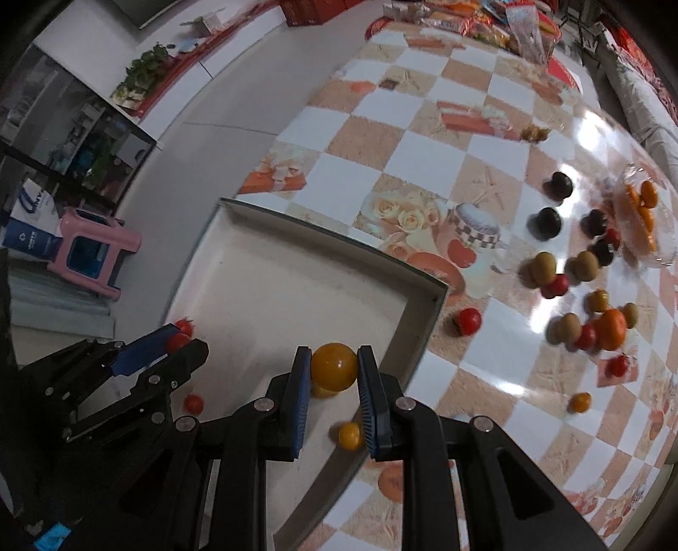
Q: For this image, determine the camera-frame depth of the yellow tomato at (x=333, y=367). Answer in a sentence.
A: The range from the camera to the yellow tomato at (x=333, y=367) is 0.104 m.
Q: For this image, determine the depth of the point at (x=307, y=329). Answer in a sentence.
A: The range from the camera to the point at (x=307, y=329) is 0.207 m.
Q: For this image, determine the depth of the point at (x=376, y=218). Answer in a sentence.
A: The range from the camera to the point at (x=376, y=218) is 0.217 m.
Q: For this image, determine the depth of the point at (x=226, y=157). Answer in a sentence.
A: The range from the camera to the point at (x=226, y=157) is 1.020 m.
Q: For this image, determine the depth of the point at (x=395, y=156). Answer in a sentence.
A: The range from the camera to the point at (x=395, y=156) is 0.224 m.
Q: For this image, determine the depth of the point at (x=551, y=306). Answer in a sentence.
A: The range from the camera to the point at (x=551, y=306) is 0.169 m.
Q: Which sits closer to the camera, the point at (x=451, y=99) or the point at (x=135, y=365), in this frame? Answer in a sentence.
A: Checking the point at (x=451, y=99) against the point at (x=135, y=365), the one with less depth is the point at (x=135, y=365).
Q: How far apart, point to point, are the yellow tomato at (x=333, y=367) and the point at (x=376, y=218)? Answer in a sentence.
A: From the yellow tomato at (x=333, y=367) to the point at (x=376, y=218) it is 0.150 m.
